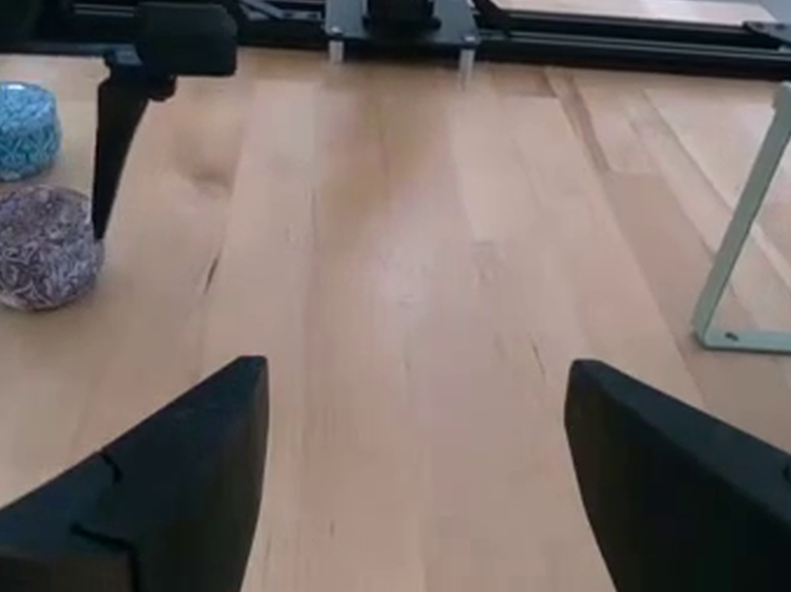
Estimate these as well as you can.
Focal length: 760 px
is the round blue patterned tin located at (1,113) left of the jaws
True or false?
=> true
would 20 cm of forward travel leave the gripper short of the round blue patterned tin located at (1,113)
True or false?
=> true
